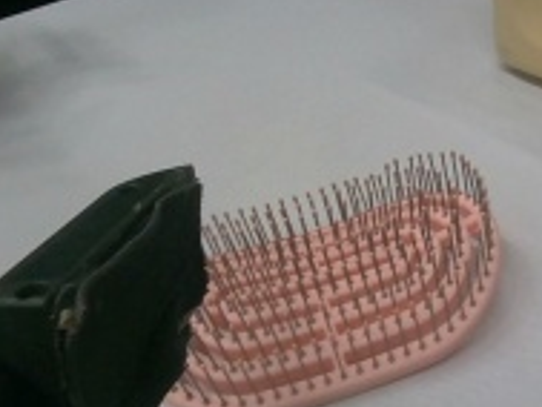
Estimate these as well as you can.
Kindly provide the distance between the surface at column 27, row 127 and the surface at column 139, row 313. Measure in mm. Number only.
331
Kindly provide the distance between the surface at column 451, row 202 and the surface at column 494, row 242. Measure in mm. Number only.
21
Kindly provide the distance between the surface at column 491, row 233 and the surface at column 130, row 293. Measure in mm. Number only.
144
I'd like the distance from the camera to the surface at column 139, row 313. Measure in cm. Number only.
8.0
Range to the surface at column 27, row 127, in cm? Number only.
38.3
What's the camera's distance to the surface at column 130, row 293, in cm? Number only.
7.8
